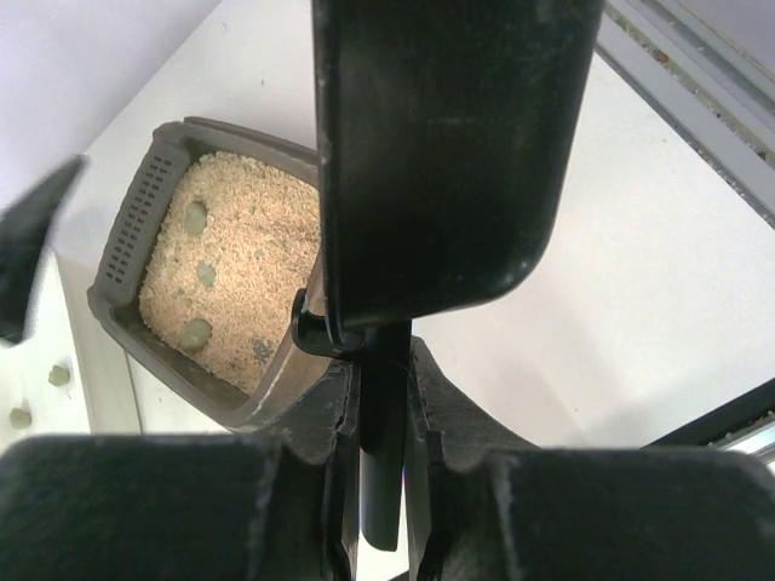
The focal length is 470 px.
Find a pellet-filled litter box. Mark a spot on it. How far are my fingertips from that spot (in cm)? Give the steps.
Where the fingertips would meet: at (385, 343), depth ~ 14.9 cm
Pellet-filled litter box: at (213, 242), depth ~ 52.2 cm
Forward = object depth - fingertip depth = 52.2 - 14.9 = 37.3 cm
Right of the fingertips ~ -19.5 cm
Down from the fingertips ~ -7.0 cm
Total distance = sqrt(forward**2 + right**2 + down**2) = sqrt(37.3**2 + (-19.5)**2 + (-7.0)**2) = 42.7 cm
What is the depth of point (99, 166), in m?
0.687
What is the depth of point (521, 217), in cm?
8.1
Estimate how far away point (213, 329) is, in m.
0.501
